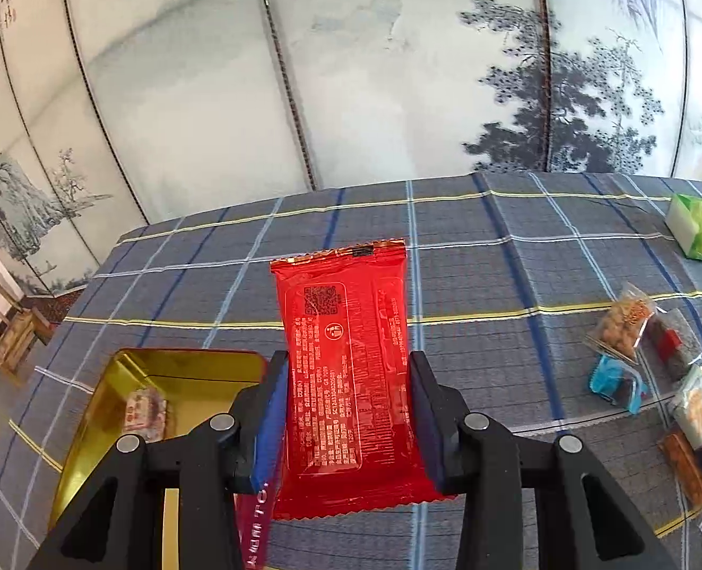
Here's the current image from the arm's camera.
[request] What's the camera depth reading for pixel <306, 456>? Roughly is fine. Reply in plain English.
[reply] 10 cm from the camera.
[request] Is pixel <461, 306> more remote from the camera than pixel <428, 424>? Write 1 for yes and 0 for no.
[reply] 1
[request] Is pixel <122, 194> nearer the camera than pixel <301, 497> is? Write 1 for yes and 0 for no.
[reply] 0
